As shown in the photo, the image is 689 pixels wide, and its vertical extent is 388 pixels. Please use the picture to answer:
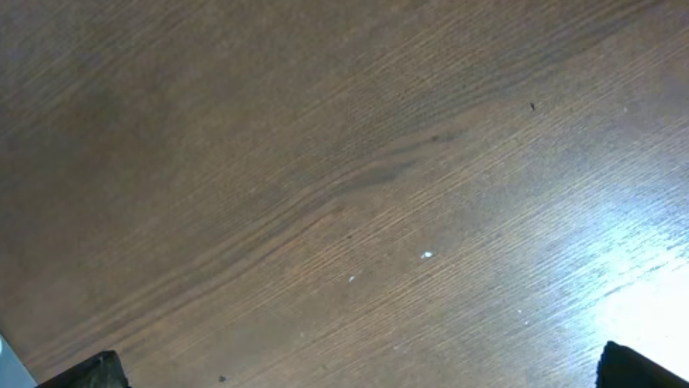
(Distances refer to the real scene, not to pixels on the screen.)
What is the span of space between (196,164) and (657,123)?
0.317m

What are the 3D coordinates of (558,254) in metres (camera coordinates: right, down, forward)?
(0.150, 0.043, 0.318)

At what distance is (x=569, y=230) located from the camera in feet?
1.036

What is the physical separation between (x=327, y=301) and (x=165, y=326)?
0.412ft

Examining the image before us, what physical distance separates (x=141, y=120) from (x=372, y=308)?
0.214 meters

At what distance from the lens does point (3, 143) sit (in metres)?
0.337

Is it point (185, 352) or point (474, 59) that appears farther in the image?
point (185, 352)

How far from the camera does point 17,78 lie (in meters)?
0.332

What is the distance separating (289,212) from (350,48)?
0.395ft

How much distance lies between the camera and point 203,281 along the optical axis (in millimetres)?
336

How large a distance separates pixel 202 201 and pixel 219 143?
0.143 ft

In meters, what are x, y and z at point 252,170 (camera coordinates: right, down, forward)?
(-0.065, -0.017, 0.326)

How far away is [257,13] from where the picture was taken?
0.316m

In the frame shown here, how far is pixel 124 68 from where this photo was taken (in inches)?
12.84

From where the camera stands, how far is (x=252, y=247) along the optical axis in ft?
1.087

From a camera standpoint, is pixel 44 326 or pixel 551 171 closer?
pixel 551 171

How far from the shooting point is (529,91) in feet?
1.014

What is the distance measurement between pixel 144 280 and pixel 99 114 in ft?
0.409

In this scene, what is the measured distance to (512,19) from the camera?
306mm

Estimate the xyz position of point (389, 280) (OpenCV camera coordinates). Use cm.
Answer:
(3.2, 6.2, 32.7)
